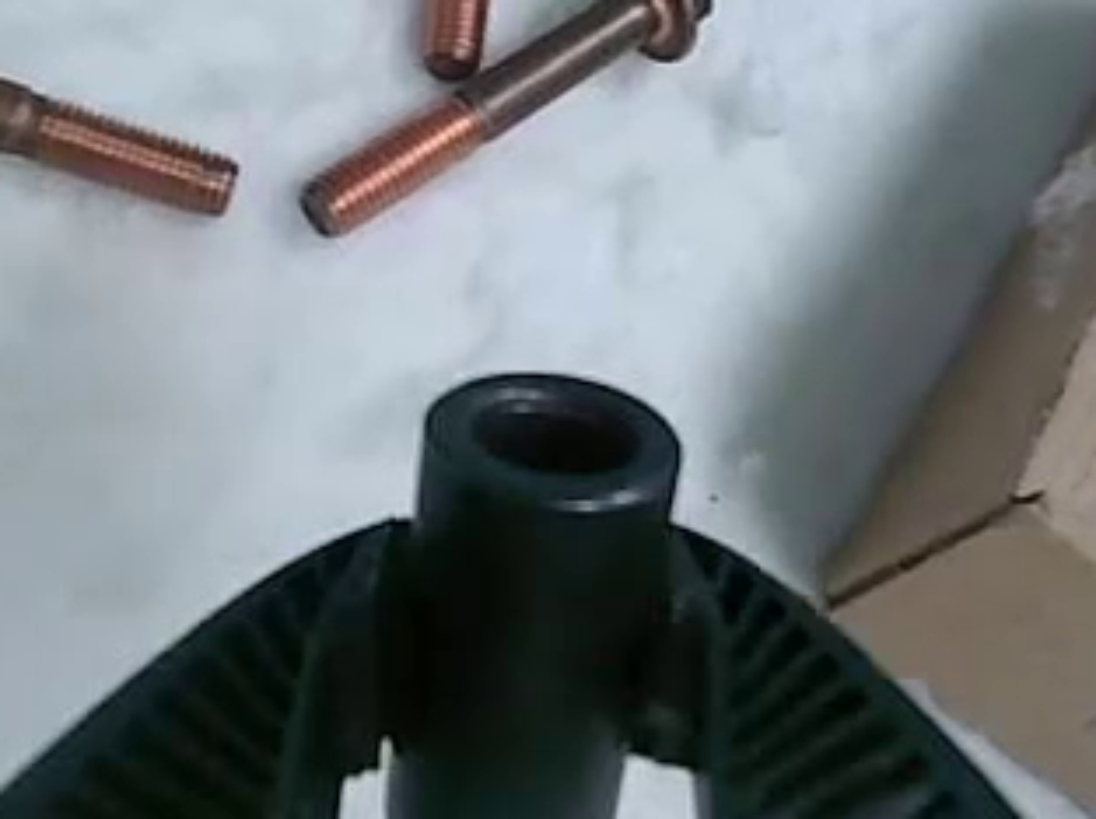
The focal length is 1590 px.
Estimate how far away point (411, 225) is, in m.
0.23
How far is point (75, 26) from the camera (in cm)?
22.8
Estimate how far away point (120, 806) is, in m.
0.10
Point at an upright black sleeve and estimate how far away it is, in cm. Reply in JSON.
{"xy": [537, 551], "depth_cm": 11.4}
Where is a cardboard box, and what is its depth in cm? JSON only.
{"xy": [1066, 253], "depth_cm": 21.6}
